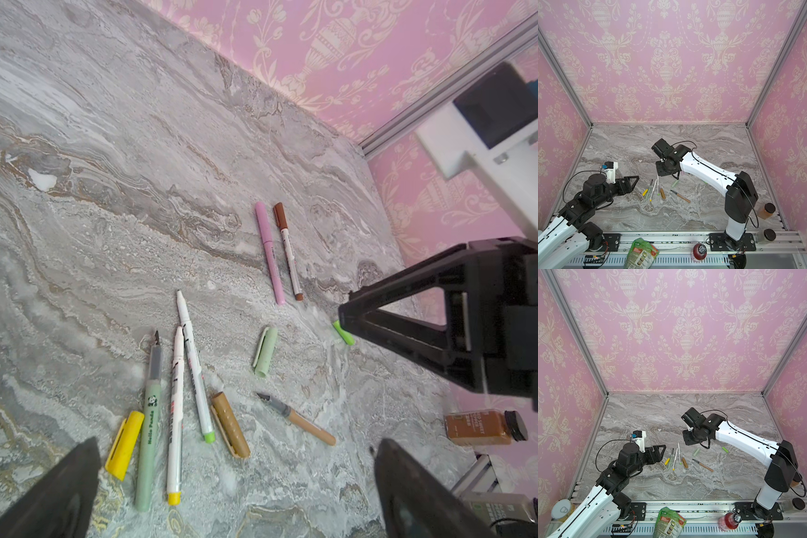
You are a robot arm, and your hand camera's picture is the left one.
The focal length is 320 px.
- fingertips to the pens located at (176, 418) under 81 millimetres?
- No.
